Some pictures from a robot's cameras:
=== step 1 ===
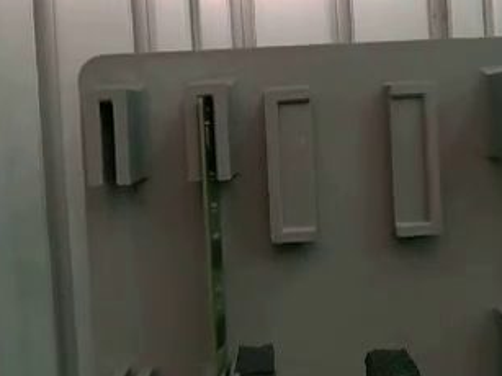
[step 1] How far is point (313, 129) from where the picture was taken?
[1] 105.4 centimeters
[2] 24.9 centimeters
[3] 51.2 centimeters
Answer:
2
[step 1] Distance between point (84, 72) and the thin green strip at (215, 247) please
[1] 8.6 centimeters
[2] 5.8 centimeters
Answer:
1
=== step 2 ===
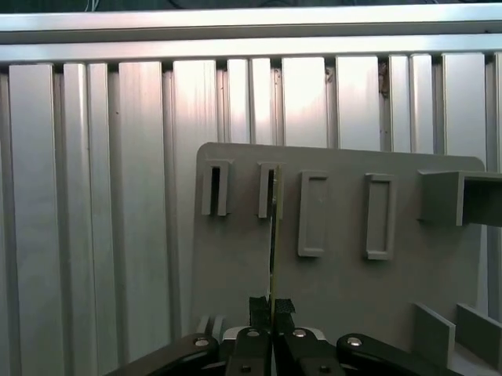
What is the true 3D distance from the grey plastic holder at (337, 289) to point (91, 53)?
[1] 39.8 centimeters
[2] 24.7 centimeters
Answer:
2
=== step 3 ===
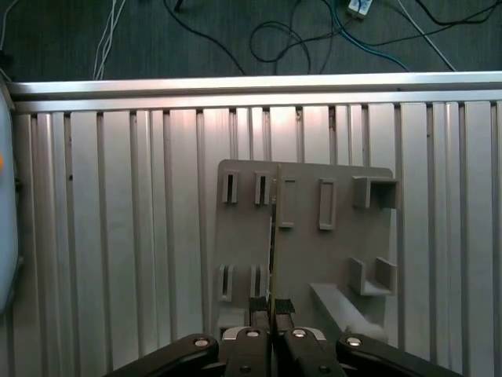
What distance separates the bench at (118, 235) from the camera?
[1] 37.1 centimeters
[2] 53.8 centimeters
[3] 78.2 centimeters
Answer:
1
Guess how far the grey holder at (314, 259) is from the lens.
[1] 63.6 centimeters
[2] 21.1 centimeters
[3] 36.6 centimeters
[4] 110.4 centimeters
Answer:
3
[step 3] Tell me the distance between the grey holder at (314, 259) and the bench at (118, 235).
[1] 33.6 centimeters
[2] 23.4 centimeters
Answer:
2
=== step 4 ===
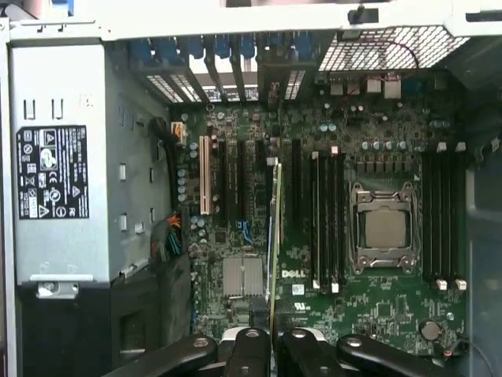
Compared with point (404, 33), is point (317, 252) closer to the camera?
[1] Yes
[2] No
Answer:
2
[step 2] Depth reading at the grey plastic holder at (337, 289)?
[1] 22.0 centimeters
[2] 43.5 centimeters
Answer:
1
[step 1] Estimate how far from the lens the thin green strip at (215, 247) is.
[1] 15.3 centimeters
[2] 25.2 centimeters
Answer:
2
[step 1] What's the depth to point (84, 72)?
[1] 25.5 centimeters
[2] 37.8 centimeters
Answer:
1
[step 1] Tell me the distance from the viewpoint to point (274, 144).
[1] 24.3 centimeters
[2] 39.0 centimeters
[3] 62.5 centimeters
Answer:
1
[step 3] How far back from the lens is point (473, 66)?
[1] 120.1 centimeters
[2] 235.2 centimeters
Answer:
1
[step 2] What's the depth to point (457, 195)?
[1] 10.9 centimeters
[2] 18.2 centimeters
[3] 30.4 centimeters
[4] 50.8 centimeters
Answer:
2
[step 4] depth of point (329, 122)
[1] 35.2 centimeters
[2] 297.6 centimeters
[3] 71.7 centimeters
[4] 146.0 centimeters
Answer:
1
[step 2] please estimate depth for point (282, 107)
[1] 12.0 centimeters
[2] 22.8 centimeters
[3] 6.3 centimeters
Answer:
2
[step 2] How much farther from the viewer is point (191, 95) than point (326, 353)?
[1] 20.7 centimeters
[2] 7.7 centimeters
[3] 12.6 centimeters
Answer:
3
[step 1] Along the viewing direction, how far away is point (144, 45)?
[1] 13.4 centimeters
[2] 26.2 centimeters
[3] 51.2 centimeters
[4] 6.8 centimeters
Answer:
2
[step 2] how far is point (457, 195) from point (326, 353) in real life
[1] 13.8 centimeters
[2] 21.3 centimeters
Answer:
1
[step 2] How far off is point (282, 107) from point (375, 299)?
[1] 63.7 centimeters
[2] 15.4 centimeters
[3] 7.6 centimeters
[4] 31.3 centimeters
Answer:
2
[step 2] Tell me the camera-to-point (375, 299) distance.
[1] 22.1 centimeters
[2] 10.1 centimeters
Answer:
1
